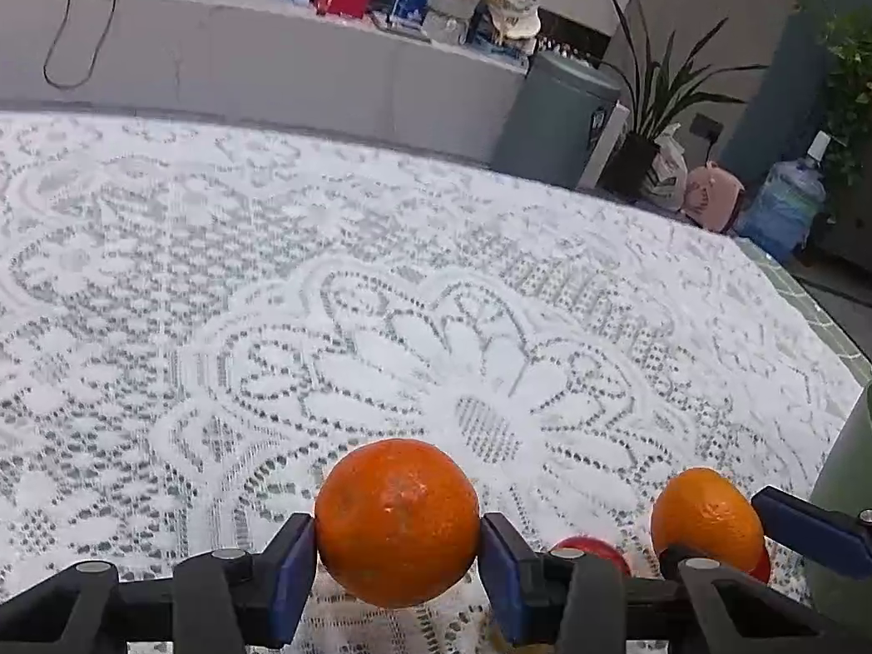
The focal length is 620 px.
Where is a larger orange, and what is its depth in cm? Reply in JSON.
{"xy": [398, 510], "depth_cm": 13.7}
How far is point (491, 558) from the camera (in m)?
0.130
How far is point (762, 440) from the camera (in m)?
0.333
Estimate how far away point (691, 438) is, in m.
0.308
